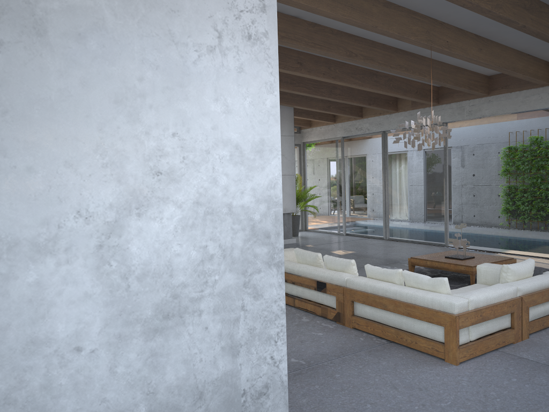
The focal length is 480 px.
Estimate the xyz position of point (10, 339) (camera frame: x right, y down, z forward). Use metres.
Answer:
(-0.75, 0.38, 1.36)

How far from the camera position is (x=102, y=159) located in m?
1.48

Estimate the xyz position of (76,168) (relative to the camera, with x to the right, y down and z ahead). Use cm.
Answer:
(-60, -11, 144)

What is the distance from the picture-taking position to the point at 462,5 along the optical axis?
17.3 ft

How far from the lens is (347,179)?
13.2 m

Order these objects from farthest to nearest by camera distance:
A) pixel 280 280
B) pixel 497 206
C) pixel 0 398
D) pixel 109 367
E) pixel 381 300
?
pixel 497 206 → pixel 381 300 → pixel 280 280 → pixel 109 367 → pixel 0 398

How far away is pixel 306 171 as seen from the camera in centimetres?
1456

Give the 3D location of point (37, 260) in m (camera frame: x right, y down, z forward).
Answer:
(-0.69, 0.16, 1.39)

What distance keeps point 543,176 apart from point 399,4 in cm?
862

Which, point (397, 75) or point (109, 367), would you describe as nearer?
point (109, 367)

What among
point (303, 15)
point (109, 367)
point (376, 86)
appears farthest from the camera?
point (376, 86)

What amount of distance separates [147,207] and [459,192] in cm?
1479

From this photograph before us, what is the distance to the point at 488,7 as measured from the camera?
5.35 m

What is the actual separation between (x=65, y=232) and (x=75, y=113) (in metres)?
0.36

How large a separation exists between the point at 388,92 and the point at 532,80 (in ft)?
8.32

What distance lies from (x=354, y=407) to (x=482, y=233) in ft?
37.1

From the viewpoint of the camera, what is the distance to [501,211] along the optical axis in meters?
13.6

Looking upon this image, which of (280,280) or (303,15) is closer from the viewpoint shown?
(280,280)

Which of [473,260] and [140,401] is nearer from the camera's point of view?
[140,401]

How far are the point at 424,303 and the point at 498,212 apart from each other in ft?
36.2

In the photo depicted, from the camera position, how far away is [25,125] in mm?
1363

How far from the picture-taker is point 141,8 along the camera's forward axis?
1.54 m

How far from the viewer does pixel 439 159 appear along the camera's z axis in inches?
418
